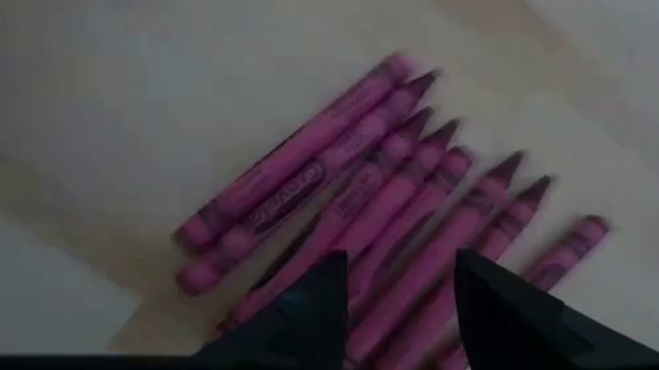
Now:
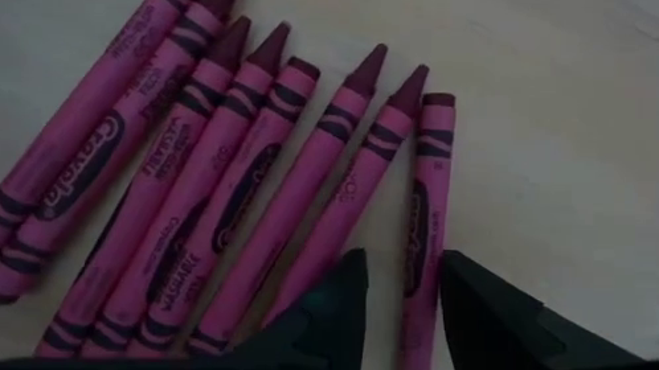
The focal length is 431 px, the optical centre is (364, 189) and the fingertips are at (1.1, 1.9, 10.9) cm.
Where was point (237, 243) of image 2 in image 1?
[384, 282]
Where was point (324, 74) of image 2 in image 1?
[475, 165]
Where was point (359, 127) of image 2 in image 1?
[492, 211]
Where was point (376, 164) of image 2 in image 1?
[503, 243]
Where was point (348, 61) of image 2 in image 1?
[494, 158]
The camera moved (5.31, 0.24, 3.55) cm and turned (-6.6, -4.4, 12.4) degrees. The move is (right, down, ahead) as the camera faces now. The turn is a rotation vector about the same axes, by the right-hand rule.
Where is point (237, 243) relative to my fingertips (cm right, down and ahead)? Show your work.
Match in image 1: (384, 282)
Lens distortion: small
Without the rotation = (384, 282) rotated by (6.6, 4.4, -12.4) degrees = (431, 222)
Disparity in x = 431 − 237 = 194 px
Pixels from centre = 431 − 364 = 67 px
Depth = (focal length × move right − pixels from centre × move ahead) / disparity = (431 × 5.31 − 67 × 3.55) / 194 = (2288.61 − 237.85) / 194 = 2050.76 / 194 = 10.6 cm
Right of the camera = (x − centre x) × depth / focal length = (237 − 364) × 10.6 / 431 = -3.1 cm
Down from the camera = (y − centre y) × depth / focal length = (243 − 189) × 10.6 / 431 = 1.3 cm
From the fingertips = (right, down, depth) − fingertips = (-3.1, 1.3, 10.6) − (1.1, 1.9, 10.9) = (-4.2, -0.6, -0.3) cm
Between the fingers? maybe
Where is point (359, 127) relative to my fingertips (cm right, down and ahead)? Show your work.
Match in image 1: (492, 211)
Lens distortion: small
Without the rotation = (492, 211) rotated by (6.6, 4.4, -12.4) degrees = (526, 129)
Disparity in x = 526 − 359 = 167 px
Pixels from centre = 526 − 364 = 162 px
Depth = (focal length × move right − pixels from centre × move ahead) / disparity = (431 × 5.31 − 162 × 3.55) / 167 = (2288.61 − 575.1) / 167 = 1713.51 / 167 = 10.3 cm
Right of the camera = (x − centre x) × depth / focal length = (359 − 364) × 10.3 / 431 = -0.1 cm
Down from the camera = (y − centre y) × depth / focal length = (127 − 189) × 10.3 / 431 = -1.5 cm
From the fingertips = (right, down, depth) − fingertips = (-0.1, -1.5, 10.3) − (1.1, 1.9, 10.9) = (-1.2, -3.4, -0.6) cm
Between the fingers? no
